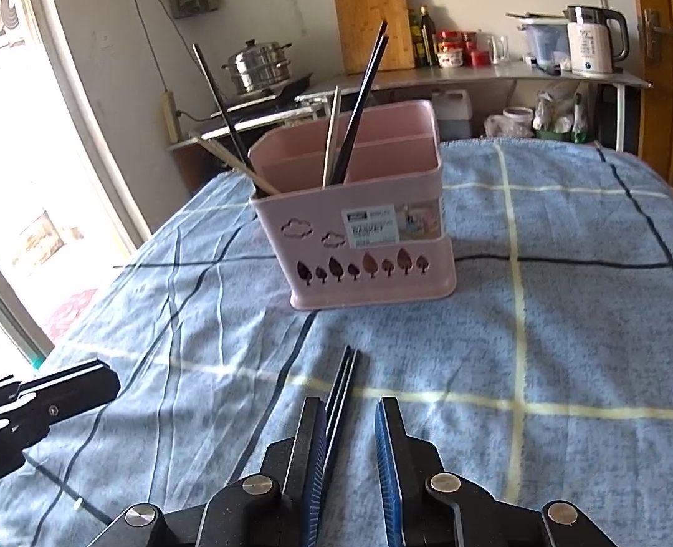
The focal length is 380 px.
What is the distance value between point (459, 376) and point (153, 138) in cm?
162.4

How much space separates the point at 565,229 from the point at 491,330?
0.535 ft

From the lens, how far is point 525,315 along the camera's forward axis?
0.262 meters

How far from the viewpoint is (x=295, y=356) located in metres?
0.294

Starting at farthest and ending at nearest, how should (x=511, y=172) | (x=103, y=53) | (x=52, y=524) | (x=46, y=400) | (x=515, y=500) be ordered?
1. (x=103, y=53)
2. (x=511, y=172)
3. (x=52, y=524)
4. (x=515, y=500)
5. (x=46, y=400)

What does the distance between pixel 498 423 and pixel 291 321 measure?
0.192 meters

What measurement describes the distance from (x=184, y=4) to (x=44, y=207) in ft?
9.694

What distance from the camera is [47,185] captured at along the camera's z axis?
8.883ft

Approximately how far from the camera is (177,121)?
1501mm

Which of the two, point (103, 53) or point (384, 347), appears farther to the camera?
point (103, 53)

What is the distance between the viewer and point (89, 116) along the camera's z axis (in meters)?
1.178

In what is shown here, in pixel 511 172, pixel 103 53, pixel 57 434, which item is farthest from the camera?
pixel 103 53

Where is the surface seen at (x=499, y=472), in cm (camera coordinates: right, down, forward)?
(9.0, 10.7, 17.6)

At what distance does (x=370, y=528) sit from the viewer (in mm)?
173

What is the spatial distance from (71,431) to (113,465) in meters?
0.084

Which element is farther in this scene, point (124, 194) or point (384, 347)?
point (124, 194)

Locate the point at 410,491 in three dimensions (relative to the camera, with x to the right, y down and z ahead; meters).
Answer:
(0.016, 0.047, 0.072)

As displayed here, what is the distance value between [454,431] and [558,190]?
34.0 cm

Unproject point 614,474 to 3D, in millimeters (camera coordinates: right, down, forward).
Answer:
(156, 108, 150)

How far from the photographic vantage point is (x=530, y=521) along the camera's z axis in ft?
0.196

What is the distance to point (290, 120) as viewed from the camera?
4.467ft

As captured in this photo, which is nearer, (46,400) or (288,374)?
(46,400)

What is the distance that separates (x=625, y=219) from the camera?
321 millimetres
